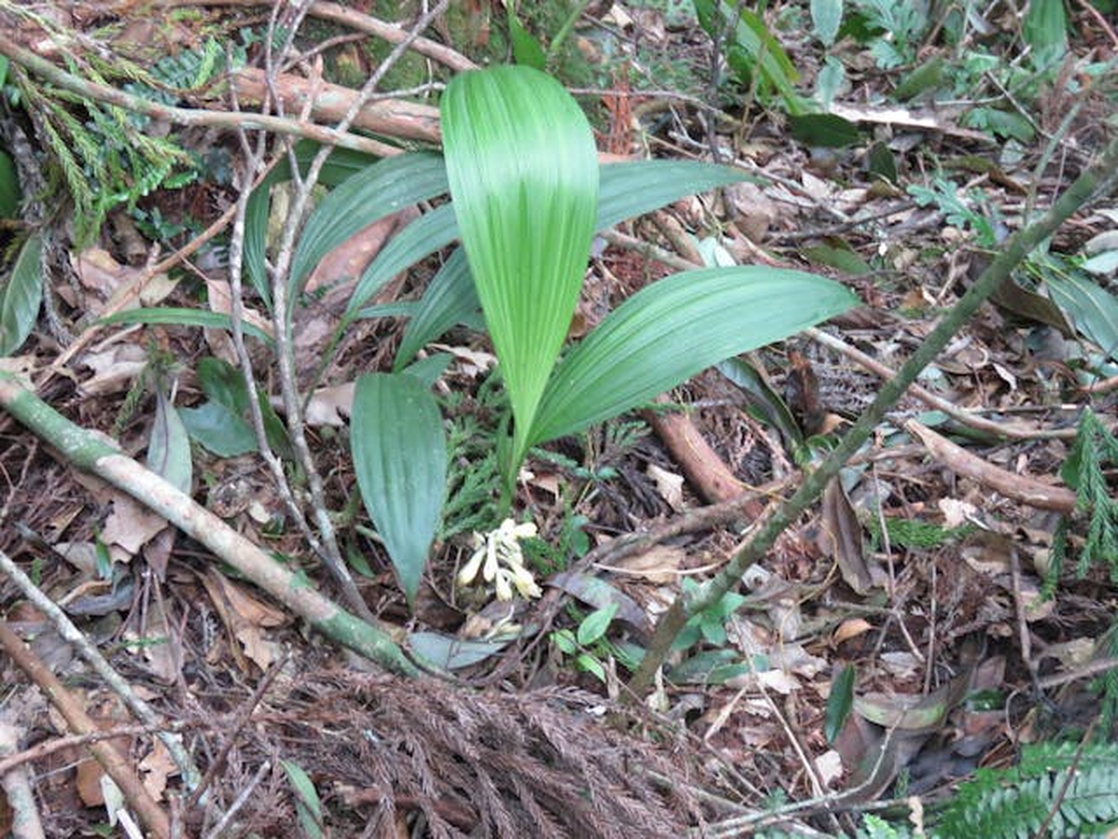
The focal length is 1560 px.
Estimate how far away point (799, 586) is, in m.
1.254
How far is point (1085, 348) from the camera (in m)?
1.499
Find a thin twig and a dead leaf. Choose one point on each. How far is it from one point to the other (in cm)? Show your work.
Thin twig: at (236, 729), depth: about 94.5 cm
Dead leaf: at (844, 539), depth: about 129.3 cm
Gap across the image: about 44.0 cm
Depth gap = 129.3 - 94.5 = 34.8 cm
Total distance = sqrt(gap across the image^2 + depth gap^2) = sqrt(44.0^2 + 34.8^2) = 56.1 cm
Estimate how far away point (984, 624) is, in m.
1.225
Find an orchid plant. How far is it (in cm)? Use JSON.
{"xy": [523, 292], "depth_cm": 110.2}
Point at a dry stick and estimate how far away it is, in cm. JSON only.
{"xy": [860, 357], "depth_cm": 133.6}
